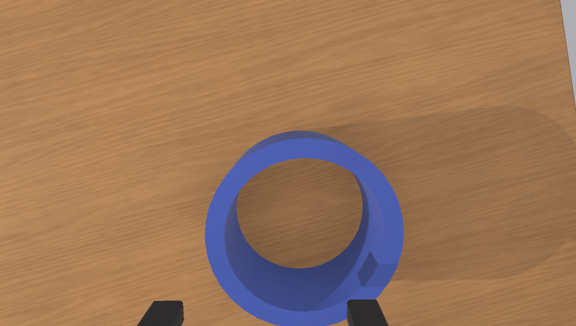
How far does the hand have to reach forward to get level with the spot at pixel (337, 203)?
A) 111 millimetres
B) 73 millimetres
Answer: B) 73 millimetres
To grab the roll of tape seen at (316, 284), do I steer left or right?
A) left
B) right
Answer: B) right
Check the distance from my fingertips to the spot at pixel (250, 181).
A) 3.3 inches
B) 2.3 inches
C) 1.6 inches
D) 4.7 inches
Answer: A) 3.3 inches
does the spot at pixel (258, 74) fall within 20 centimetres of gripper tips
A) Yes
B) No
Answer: A) Yes
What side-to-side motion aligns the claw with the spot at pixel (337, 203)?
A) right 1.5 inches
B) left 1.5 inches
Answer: A) right 1.5 inches
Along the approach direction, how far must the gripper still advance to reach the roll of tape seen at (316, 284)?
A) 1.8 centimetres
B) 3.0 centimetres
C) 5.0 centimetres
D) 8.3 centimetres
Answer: C) 5.0 centimetres
